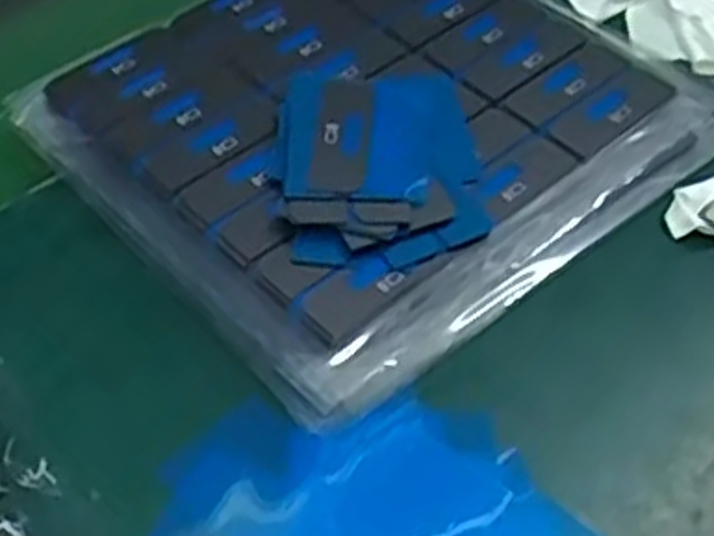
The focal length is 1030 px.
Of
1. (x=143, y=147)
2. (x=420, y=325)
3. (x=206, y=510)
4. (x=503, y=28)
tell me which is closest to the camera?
(x=206, y=510)

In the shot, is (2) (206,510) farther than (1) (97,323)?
No

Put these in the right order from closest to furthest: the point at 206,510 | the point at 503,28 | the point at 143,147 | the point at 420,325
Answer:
the point at 206,510 → the point at 420,325 → the point at 143,147 → the point at 503,28

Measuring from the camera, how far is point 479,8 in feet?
1.761

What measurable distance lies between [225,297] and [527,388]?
0.407 ft

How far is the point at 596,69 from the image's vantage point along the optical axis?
1.661 feet

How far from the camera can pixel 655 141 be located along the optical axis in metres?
0.483

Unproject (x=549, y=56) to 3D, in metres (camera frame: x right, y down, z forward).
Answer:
(0.095, -0.104, 0.512)

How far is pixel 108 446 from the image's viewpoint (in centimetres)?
38.0

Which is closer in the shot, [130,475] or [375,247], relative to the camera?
[130,475]

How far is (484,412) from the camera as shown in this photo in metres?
0.390

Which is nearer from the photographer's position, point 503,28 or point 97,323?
point 97,323

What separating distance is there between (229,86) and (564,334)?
196mm

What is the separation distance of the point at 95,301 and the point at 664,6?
34.6 centimetres

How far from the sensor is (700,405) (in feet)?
1.329

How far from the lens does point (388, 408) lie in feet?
1.270

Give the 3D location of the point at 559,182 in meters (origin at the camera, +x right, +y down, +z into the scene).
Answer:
(0.088, -0.037, 0.456)

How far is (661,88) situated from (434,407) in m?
0.220

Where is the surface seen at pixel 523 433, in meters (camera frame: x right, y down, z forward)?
(0.062, 0.061, 0.388)

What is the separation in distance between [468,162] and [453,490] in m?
0.151

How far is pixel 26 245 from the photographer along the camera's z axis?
445 millimetres

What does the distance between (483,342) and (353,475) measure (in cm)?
7.7

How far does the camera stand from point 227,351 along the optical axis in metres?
0.402
